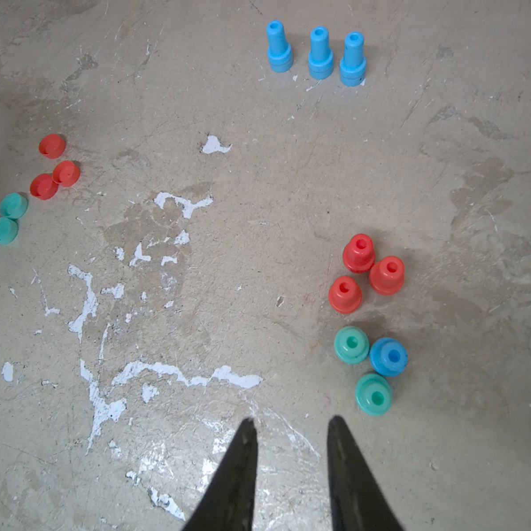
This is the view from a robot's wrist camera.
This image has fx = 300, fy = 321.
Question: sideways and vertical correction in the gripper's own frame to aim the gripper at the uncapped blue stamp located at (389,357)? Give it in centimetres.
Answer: Right by 6.6 centimeters / down by 5.4 centimeters

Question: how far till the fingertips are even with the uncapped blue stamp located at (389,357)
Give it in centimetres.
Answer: Approximately 9.2 centimeters

